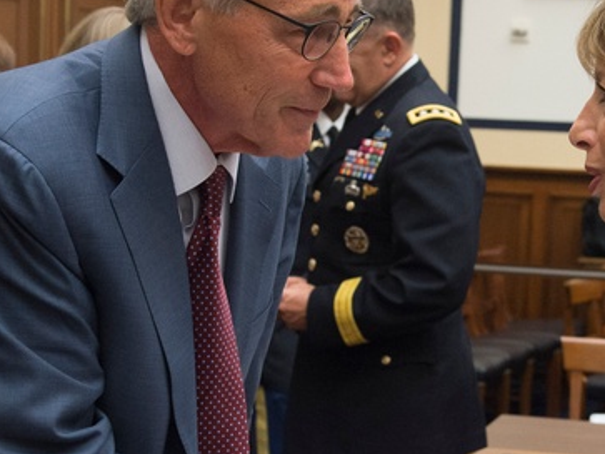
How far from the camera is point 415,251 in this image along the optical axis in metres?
2.92

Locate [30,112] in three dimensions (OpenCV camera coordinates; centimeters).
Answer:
(-26, -11, 140)

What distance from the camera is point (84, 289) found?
54.8 inches

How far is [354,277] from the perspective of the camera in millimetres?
3049

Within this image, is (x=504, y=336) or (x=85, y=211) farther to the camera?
(x=504, y=336)

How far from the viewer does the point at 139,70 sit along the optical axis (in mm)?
1504

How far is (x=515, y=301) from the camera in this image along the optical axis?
880 centimetres

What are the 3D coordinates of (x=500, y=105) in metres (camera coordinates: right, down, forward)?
(1.27, -0.77, 8.90)

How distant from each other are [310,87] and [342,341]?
5.01 ft

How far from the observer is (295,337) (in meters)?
3.79

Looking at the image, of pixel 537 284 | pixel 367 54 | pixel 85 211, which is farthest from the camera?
pixel 537 284

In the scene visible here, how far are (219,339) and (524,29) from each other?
7.50 meters

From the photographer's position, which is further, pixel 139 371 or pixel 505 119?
pixel 505 119

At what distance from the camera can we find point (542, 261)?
8.76 meters

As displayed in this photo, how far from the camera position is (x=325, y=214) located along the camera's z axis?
10.4 ft

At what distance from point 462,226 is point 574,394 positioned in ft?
2.70

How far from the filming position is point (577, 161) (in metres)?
8.65

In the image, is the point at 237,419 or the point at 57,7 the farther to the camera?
the point at 57,7

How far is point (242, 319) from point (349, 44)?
37 cm

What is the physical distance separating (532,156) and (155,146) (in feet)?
24.8

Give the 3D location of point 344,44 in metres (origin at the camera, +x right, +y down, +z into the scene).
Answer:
(0.05, -0.20, 1.56)

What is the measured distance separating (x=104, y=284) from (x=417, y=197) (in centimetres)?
162

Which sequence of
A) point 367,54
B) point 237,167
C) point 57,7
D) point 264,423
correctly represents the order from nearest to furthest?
1. point 237,167
2. point 367,54
3. point 264,423
4. point 57,7
